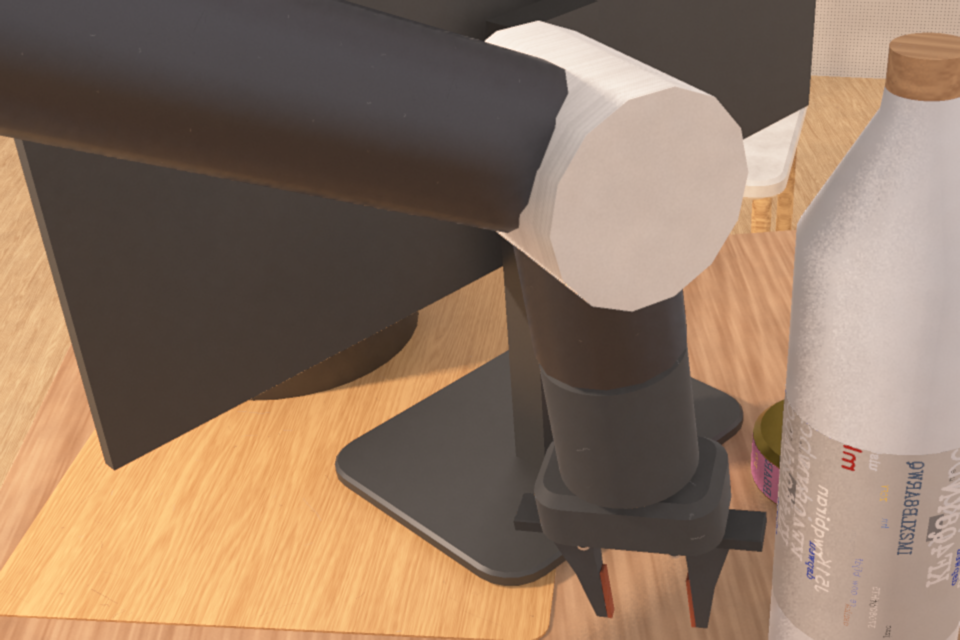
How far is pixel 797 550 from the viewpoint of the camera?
1.852 feet

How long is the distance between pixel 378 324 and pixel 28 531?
27.1 cm

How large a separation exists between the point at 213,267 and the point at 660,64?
310mm

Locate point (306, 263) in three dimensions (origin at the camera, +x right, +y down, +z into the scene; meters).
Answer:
(-0.082, -0.027, 0.593)

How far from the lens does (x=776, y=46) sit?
2.647 ft

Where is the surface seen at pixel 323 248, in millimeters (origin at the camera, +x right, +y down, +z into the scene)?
(-75, -34, 597)

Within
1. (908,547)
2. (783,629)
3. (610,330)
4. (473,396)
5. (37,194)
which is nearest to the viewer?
(610,330)

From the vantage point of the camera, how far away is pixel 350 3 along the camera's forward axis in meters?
0.329

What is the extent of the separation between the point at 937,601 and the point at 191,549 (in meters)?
0.405

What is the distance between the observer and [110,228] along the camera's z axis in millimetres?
514

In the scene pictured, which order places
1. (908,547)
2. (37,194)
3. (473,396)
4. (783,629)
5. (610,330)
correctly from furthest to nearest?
(473,396), (783,629), (908,547), (37,194), (610,330)

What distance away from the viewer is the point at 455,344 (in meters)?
0.890

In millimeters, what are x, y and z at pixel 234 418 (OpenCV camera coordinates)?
(-163, 65, 831)

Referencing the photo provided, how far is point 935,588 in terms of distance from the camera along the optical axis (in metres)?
0.547

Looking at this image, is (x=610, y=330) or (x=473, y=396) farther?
(x=473, y=396)

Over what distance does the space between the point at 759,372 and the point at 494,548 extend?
249 mm

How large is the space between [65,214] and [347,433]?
0.340m

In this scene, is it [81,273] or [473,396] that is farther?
[473,396]

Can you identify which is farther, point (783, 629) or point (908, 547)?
point (783, 629)

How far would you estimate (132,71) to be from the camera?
281 mm

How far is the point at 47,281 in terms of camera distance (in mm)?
2649

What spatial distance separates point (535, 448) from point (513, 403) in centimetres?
3.0

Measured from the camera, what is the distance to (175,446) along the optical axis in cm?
80.8
